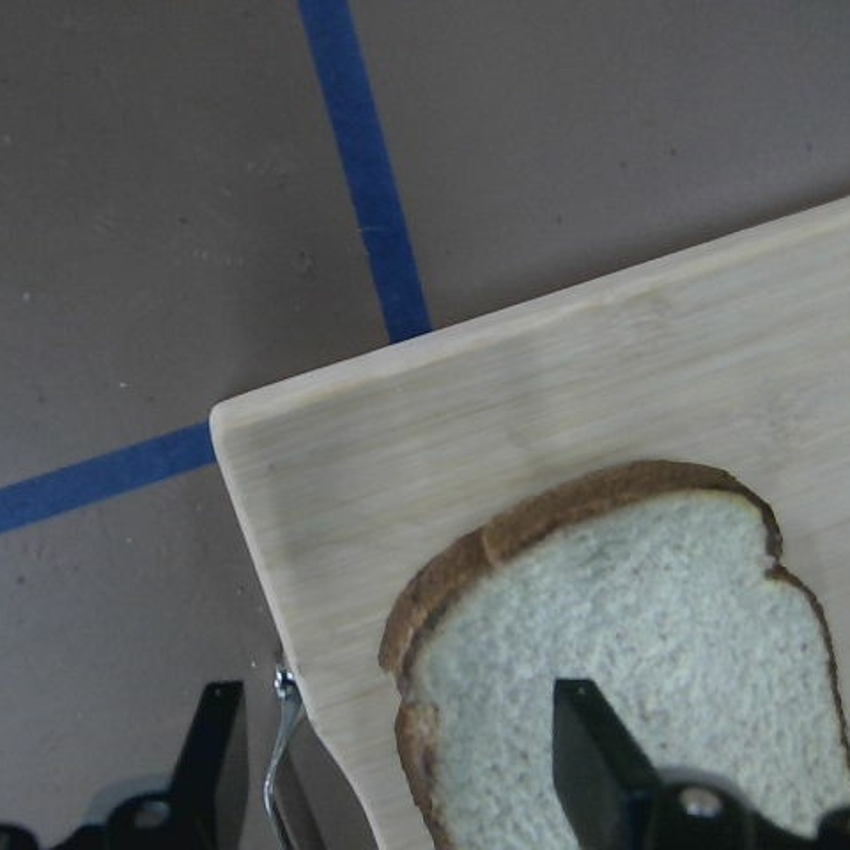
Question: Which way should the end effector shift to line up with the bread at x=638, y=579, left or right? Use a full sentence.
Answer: To grasp the bread, the jaws have to slide right.

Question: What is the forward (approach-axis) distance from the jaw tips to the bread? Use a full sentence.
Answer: Along the tool axis, the bread sits beyond the tool tip by 2.3cm.

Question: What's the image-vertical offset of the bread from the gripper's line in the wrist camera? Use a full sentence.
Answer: The up/down offset of the bread from the tool axis, in the gripper's own frame, is 2.1cm up.

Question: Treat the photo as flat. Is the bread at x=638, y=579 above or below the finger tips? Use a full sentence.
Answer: The bread at x=638, y=579 appears above the finger tips in the photo.

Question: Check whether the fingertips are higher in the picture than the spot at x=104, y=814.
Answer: Yes.

